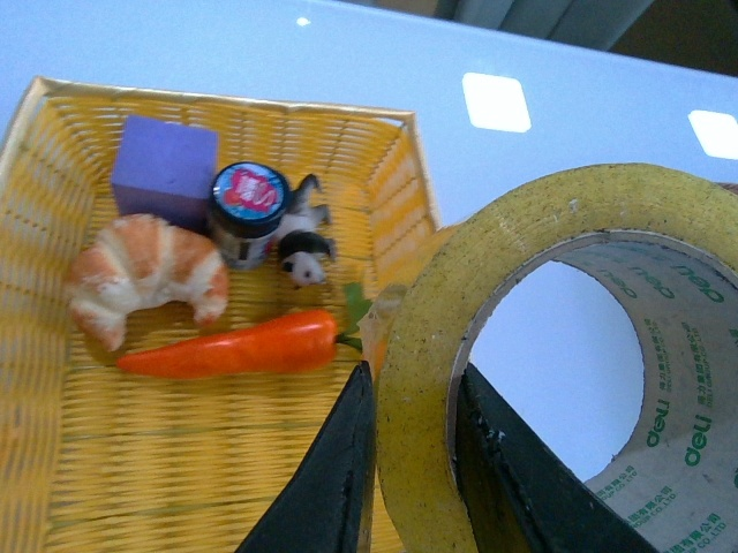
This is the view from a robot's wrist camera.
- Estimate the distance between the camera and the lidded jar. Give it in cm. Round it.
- From where the picture was taken, the lidded jar is about 28 cm away.
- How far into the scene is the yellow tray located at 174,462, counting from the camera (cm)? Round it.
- The yellow tray located at 174,462 lies at roughly 28 cm from the camera.
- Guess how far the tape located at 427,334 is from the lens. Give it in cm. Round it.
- The camera is separated from the tape located at 427,334 by 9 cm.
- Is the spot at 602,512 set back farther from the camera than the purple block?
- Nope.
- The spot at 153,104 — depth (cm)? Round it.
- The image puts the spot at 153,104 at a depth of 33 cm.
